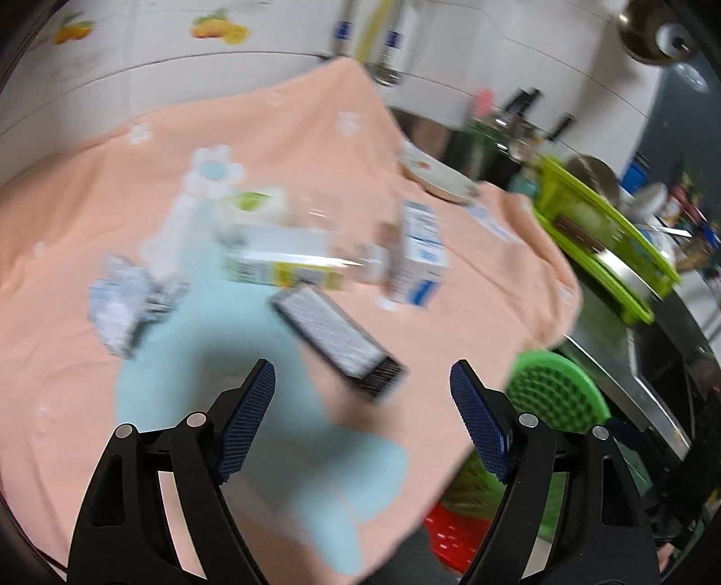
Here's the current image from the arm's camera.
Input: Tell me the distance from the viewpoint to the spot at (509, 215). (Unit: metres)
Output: About 0.531 metres from the camera.
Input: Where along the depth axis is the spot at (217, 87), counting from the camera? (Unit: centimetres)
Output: Estimated at 30.9 centimetres.
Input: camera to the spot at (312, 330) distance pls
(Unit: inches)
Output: Roughly 8.9 inches from the viewpoint.
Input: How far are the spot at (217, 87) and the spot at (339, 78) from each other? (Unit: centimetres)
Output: Roughly 21.5 centimetres.
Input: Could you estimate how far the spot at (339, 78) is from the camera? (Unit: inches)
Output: The depth is 15.4 inches.
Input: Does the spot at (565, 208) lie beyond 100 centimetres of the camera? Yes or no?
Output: No.
